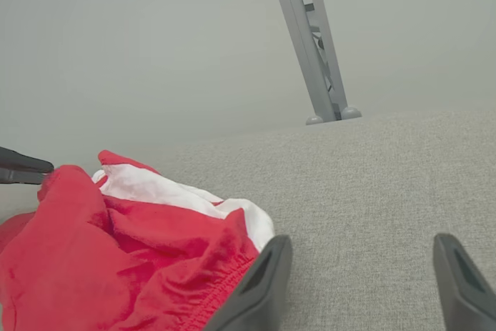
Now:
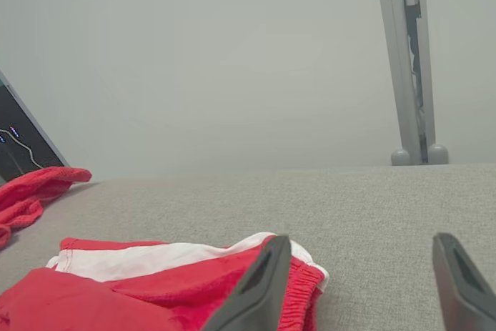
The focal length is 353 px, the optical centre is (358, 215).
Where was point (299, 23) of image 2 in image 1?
out of view
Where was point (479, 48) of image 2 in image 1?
[374, 9]
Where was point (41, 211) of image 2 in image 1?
out of view
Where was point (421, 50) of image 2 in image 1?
[318, 14]
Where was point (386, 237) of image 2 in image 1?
[275, 190]
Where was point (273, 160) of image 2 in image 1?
[185, 144]
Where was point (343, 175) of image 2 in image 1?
[240, 141]
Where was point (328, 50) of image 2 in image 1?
[223, 20]
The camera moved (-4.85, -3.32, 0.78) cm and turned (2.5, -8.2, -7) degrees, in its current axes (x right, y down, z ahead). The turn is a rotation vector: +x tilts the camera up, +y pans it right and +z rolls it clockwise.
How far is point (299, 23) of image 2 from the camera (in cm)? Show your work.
Match in image 1: out of view, so can't triangulate
Estimated depth ≈ 60.4 cm
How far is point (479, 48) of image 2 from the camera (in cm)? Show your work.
Match in image 1: (374, 9)
Lens distortion: small
Corrected for the turn = (374, 9) rotated by (-2.5, 8.2, 7) degrees = (448, 31)
Parallax in x = 448 − 479 = -31 px
Pixels from centre = 448 − 358 = 90 px
Depth = (focal length × move right − pixels from centre × move ahead) / parallax = (353 × (-4.85) − 90 × 0.78) / (-31) = (-1712.05 − 70.2) / (-31) = -1782.25 / (-31) = 57.5 cm
